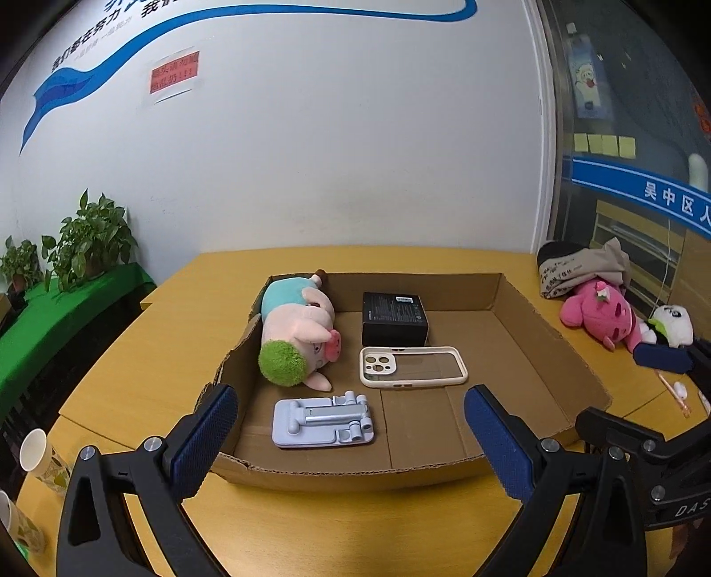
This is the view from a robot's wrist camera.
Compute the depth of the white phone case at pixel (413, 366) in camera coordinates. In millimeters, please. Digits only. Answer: 378
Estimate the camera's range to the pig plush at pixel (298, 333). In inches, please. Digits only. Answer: 12
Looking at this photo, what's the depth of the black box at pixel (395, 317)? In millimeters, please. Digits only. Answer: 414
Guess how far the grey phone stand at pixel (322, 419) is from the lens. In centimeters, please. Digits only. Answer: 27
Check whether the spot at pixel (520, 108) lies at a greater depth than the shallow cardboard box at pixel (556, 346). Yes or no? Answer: Yes.
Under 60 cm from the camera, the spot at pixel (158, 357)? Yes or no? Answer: Yes.
